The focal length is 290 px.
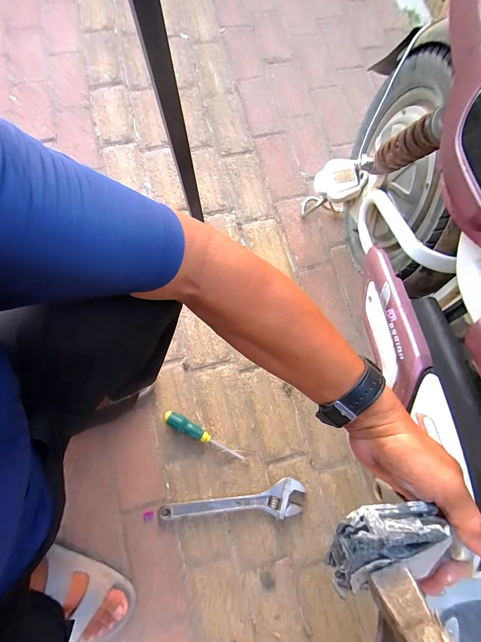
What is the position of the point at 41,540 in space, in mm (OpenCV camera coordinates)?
(-234, 257, 336)

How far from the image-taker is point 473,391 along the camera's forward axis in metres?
0.312

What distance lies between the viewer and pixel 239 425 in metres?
0.618

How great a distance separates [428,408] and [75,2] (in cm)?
136.8

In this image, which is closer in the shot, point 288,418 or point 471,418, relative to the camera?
point 471,418

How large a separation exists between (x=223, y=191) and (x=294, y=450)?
65.3 centimetres

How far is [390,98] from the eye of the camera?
0.496 m

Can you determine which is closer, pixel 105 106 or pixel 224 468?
pixel 224 468

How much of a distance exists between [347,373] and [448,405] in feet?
0.531

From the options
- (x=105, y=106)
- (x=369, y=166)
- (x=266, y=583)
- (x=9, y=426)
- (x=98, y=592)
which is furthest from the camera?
(x=105, y=106)

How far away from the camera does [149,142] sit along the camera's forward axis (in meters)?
0.781

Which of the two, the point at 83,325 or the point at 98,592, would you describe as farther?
the point at 98,592

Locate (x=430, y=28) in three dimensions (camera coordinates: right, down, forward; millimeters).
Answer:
(275, -422, 414)

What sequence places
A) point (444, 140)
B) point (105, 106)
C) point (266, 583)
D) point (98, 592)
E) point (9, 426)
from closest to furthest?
1. point (9, 426)
2. point (444, 140)
3. point (98, 592)
4. point (266, 583)
5. point (105, 106)

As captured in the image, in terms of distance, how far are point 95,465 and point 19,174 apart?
61.3 centimetres

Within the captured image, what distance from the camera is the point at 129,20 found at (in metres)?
0.876

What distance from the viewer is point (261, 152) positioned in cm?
79.6

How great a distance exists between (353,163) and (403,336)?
0.322 meters

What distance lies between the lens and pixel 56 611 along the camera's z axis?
44.0cm

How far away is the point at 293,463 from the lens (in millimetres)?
608

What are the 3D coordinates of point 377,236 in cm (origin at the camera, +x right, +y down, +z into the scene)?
(26.0, -16.1, 54.3)

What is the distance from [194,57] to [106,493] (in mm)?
1174

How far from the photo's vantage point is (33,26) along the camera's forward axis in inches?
34.52
